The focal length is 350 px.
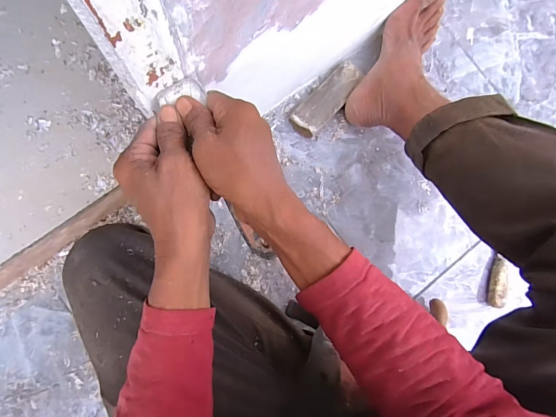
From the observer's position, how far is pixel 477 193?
38.7 cm

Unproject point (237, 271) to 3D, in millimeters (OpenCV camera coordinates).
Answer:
(-65, 100, 556)

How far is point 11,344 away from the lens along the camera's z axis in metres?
0.501

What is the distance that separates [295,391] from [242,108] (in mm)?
320

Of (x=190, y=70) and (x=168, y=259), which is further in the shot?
(x=190, y=70)

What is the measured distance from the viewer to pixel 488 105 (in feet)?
1.413

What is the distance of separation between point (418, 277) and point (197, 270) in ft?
1.411

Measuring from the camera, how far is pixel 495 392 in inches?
10.46

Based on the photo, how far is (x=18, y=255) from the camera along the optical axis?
0.455m

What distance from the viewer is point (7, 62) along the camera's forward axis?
47.7 cm

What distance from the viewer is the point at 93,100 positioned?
19.04 inches

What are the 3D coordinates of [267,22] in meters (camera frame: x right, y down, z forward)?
(-0.010, -0.185, 0.348)

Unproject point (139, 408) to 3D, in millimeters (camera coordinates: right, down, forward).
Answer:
(-111, 161, 278)

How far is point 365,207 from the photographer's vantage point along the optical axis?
23.50 inches

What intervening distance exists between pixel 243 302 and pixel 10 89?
1.445ft

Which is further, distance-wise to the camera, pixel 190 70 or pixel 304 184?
pixel 304 184

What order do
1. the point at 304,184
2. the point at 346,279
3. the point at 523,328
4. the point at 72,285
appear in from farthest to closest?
the point at 304,184
the point at 72,285
the point at 523,328
the point at 346,279

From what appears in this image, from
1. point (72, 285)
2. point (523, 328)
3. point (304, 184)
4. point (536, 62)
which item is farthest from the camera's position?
point (536, 62)

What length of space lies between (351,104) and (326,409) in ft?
1.443

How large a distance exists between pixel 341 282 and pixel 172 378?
157 millimetres

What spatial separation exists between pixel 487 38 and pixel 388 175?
0.334 meters

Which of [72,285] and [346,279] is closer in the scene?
[346,279]

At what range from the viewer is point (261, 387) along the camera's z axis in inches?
15.89
